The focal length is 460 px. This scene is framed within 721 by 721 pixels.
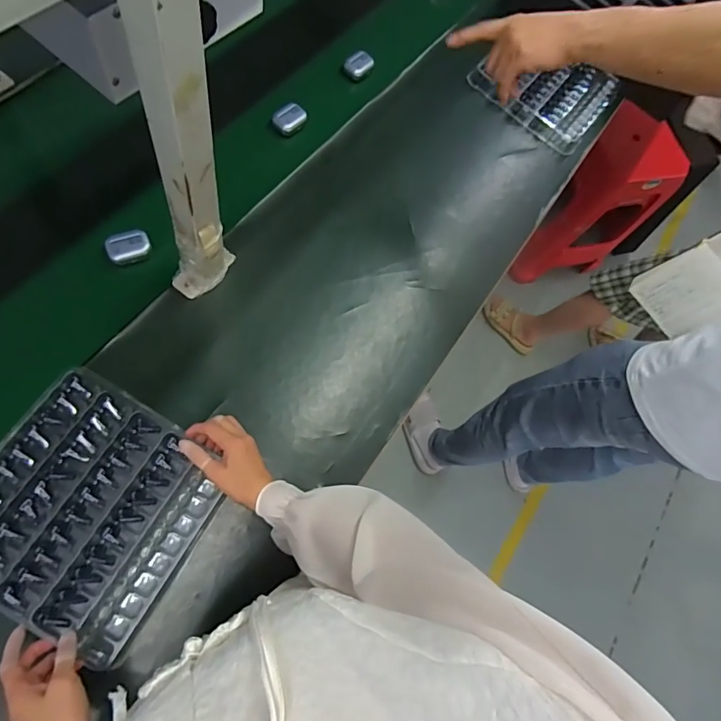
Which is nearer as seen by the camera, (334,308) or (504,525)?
(334,308)

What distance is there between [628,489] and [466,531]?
1.896 ft

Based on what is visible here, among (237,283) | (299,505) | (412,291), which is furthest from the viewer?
(412,291)

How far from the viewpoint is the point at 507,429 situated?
1.011m

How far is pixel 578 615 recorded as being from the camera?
4.866 feet

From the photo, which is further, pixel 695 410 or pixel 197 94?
pixel 695 410

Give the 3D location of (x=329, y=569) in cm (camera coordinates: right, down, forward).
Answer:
(-3.3, 21.5, 46.9)

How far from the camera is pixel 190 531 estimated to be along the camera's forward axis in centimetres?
53.5

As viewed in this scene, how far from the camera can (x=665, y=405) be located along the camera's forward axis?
696 mm

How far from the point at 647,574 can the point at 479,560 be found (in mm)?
537

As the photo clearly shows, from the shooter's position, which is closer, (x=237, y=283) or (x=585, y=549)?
(x=237, y=283)

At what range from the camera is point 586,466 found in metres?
1.139

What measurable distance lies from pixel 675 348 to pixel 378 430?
0.468 metres

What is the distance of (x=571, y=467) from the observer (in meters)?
1.189

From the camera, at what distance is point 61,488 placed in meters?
0.511

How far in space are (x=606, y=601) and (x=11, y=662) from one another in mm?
1564

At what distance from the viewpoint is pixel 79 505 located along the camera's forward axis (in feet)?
1.674

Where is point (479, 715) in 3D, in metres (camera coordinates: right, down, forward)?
(0.054, 0.161, 0.212)

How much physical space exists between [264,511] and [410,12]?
104.5 centimetres

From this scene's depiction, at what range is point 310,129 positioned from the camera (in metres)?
0.801

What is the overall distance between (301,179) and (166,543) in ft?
1.831

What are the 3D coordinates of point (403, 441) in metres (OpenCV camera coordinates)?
(0.125, 0.240, 1.357)

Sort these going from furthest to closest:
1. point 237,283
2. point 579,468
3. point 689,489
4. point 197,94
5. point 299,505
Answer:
point 689,489, point 579,468, point 237,283, point 299,505, point 197,94
